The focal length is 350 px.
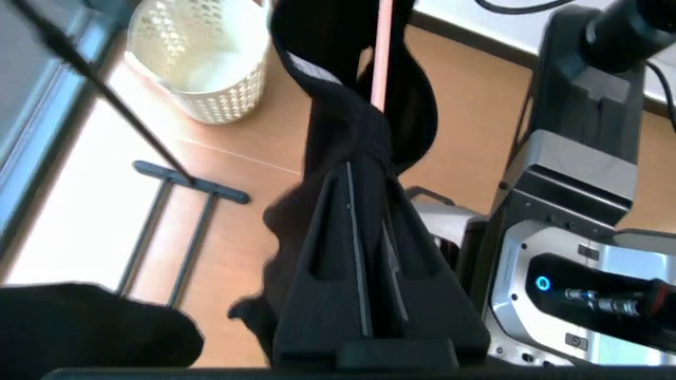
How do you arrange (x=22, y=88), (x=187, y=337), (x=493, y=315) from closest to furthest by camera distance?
(x=493, y=315), (x=187, y=337), (x=22, y=88)

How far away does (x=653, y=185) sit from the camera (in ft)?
4.888

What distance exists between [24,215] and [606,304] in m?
1.505

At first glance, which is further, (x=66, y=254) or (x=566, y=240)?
(x=66, y=254)

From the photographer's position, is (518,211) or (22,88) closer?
(518,211)

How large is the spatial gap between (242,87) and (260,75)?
0.335ft

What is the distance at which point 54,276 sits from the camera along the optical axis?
1.078 m

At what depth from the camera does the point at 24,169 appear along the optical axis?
3.594ft

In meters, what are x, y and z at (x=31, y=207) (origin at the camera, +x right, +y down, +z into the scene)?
(-0.998, 0.056, 1.110)

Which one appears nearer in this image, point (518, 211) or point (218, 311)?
point (518, 211)

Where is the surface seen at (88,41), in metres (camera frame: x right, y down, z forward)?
(-0.885, -0.534, 1.213)

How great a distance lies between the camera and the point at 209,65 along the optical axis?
1.289m

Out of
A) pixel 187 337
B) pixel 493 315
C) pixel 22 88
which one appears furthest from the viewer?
pixel 22 88

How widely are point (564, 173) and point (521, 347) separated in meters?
0.221

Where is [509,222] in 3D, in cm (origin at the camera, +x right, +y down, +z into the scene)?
(22.3, 4.1, 43.5)

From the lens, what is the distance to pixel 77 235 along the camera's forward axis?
3.657 ft

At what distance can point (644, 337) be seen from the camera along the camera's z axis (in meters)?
0.368

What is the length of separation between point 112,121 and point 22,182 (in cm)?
32.7

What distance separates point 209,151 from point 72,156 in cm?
45.6

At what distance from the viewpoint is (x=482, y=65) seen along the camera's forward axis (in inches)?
60.66

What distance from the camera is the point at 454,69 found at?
1512 millimetres

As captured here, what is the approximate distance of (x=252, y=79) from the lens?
1.066m

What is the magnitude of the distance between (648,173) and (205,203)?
187.2cm
